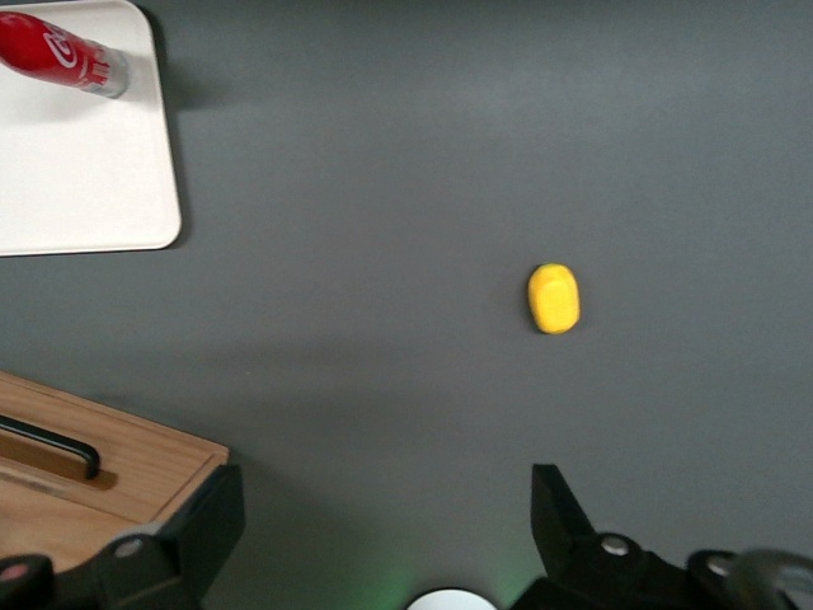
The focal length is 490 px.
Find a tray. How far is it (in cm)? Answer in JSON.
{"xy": [85, 158], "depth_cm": 55.4}
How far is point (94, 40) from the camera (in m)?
0.524
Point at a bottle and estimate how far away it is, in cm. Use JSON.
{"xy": [38, 50], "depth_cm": 41.8}
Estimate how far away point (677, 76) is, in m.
0.513
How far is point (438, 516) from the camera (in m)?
0.655
